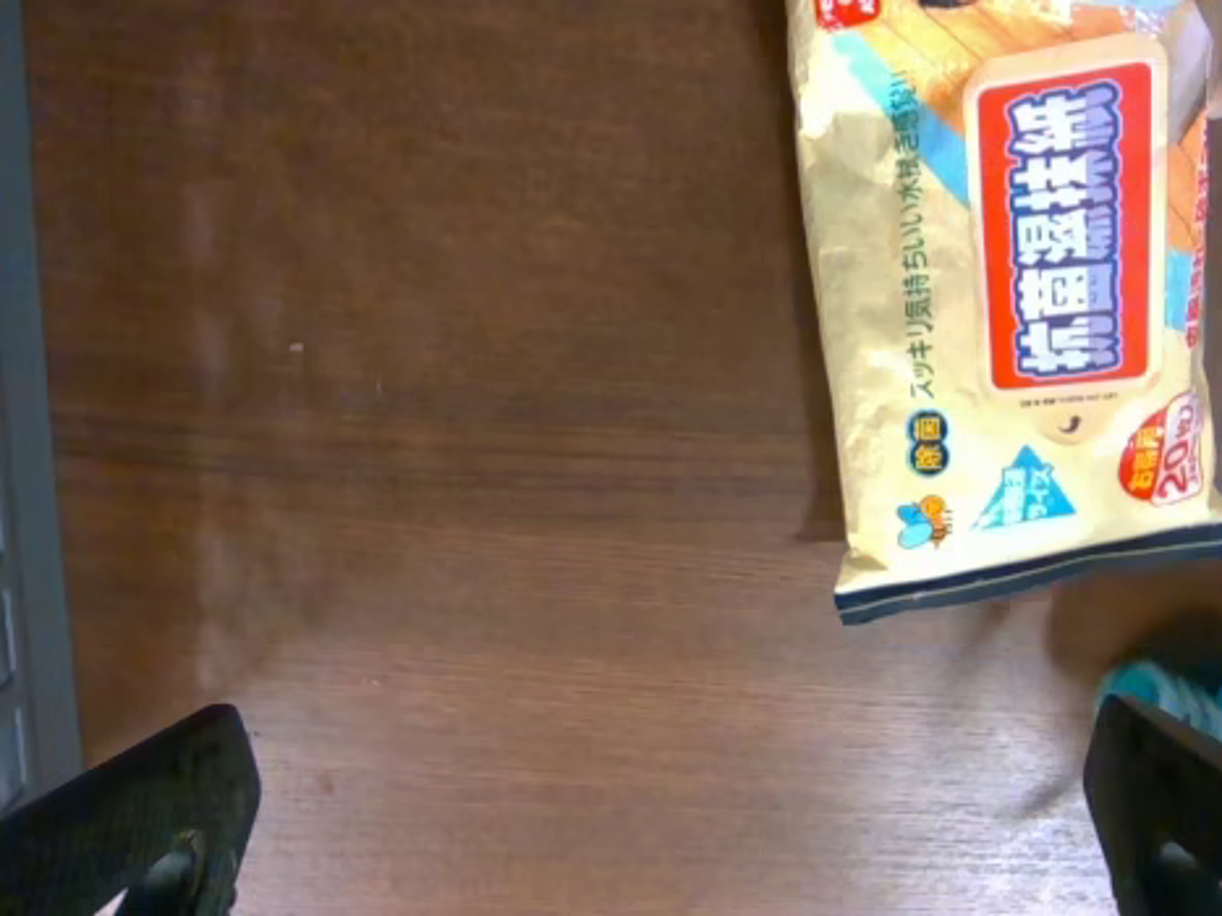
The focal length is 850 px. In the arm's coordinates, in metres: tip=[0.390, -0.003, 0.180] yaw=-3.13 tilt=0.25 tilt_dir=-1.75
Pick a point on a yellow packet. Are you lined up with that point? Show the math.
Yellow packet: pixel (998, 87)
Spot straight below the gripper: (648, 429)
Gap right in the image ≈ 0.094 m
Gap up in the image ≈ 0.101 m
Image right, in the arm's axes = (cos(yaw), sin(yaw)) = (cos(-3.13), sin(-3.13)) = (-1.000, -0.012)
Image up, in the arm's axes = (-sin(yaw), cos(yaw)) = (0.012, -1.000)
Move = gap right × image right + gap up × image up = 0.094 × (-1.000, -0.012) + 0.101 × (0.012, -1.000) = (-0.093, -0.102) m
New position = tip + move = (0.390, -0.003) + (-0.093, -0.102) = (0.297, -0.105) m
Distance to move = √((-0.093)² + (-0.102)²) = 0.138 m
Lined up (within 0.02 m)? 0.138 ≥ 0.02, so no
